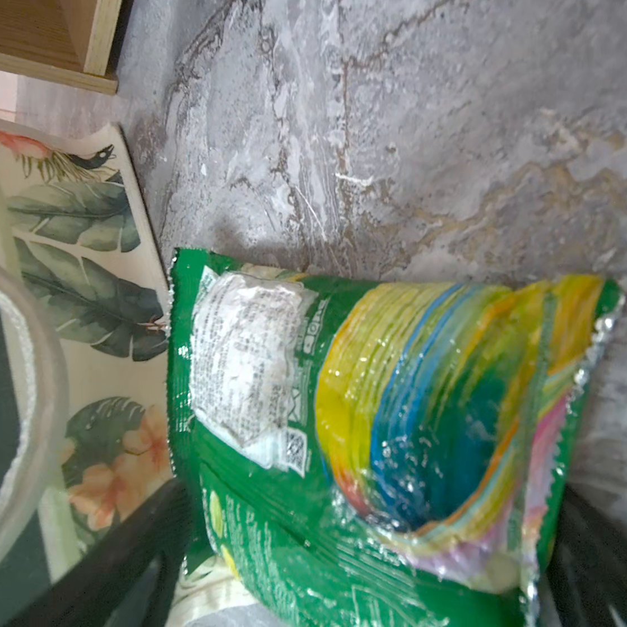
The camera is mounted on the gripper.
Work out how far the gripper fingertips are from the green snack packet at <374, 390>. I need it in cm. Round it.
Something like 3 centimeters.

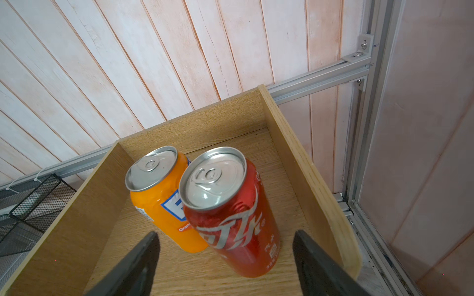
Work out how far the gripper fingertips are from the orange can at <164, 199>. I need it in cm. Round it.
Something like 7 centimeters.

